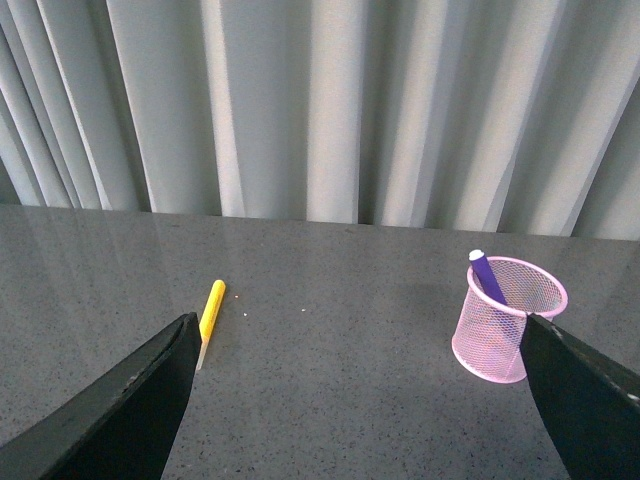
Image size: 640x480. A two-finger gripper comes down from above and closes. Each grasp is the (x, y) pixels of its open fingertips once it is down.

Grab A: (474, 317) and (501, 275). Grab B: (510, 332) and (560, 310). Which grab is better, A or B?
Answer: A

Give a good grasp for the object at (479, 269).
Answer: [[459, 304], [517, 286]]

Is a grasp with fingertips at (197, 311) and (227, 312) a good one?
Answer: Yes

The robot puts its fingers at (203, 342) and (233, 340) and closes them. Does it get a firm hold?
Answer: No

